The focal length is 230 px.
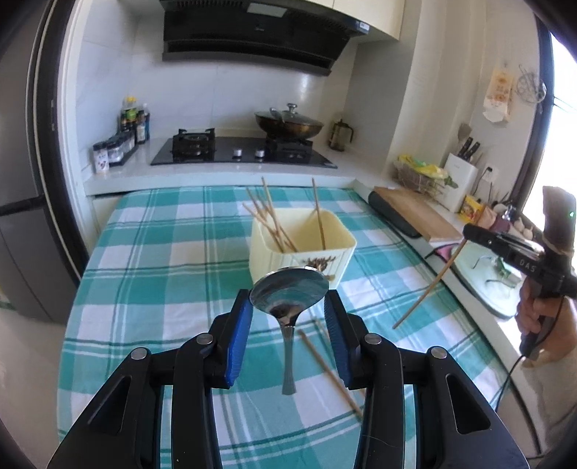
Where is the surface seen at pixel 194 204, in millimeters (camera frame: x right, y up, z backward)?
(-273, 90, -618)

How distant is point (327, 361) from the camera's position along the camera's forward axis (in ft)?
1.039

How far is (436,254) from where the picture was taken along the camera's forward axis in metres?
0.521

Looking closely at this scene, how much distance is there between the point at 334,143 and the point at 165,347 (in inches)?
51.46

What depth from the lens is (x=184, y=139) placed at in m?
0.810

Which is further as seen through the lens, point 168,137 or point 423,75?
point 168,137

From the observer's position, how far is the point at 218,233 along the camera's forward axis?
53.0 centimetres

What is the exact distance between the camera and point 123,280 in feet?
1.162

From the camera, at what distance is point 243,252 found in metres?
0.495

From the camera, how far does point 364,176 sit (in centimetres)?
92.0

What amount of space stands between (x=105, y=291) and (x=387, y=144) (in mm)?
1176

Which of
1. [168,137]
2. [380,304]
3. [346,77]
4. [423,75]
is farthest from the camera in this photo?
[346,77]

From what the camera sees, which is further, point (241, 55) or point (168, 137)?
point (168, 137)

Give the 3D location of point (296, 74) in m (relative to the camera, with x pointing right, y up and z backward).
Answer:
(0.048, 0.900, -1.046)

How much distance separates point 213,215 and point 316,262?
1.172 feet

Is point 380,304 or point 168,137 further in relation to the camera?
point 168,137

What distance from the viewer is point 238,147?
0.952m

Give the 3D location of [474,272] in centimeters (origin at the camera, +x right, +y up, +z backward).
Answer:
(50.1, -10.0, -45.3)

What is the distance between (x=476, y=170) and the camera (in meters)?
0.727

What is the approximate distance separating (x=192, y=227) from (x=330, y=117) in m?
1.137

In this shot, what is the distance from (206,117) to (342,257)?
3.583 ft

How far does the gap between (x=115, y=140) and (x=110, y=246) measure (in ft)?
1.593

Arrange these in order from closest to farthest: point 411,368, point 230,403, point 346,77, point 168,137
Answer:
point 411,368
point 230,403
point 168,137
point 346,77
